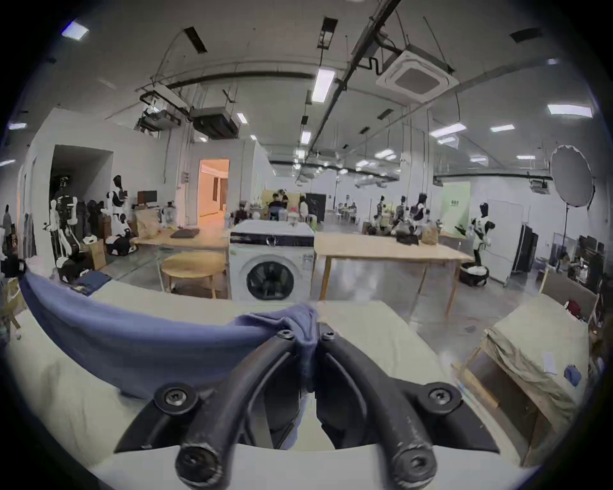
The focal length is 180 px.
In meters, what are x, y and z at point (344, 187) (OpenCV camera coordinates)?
(1.683, -2.526, 7.599)

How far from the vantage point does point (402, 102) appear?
4.457 metres

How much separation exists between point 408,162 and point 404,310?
5504 mm

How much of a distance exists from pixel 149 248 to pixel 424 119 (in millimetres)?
9024

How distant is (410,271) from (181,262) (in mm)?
3545

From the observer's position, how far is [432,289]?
2299mm

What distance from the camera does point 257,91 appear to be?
4.867 meters

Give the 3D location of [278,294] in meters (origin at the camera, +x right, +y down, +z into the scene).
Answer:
(-0.203, 0.360, 1.291)

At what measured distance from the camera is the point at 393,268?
10.550 ft

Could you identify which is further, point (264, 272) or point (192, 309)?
point (264, 272)

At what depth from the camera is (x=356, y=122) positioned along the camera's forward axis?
6978mm

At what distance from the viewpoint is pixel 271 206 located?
5600 millimetres

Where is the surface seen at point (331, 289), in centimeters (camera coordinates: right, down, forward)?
(33.2, 57.7, 232.7)

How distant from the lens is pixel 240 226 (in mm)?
1286

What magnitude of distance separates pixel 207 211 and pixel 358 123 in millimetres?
7606

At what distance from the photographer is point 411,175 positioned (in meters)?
5.160

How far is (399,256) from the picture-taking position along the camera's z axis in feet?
4.186

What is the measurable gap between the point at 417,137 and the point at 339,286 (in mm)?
6005

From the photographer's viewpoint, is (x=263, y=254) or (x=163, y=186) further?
(x=163, y=186)

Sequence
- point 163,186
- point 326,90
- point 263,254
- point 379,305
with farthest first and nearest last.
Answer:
point 163,186
point 326,90
point 263,254
point 379,305

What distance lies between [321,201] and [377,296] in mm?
5869

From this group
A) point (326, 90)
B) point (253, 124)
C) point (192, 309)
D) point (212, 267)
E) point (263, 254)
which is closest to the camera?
point (192, 309)

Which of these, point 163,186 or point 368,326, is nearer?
point 368,326
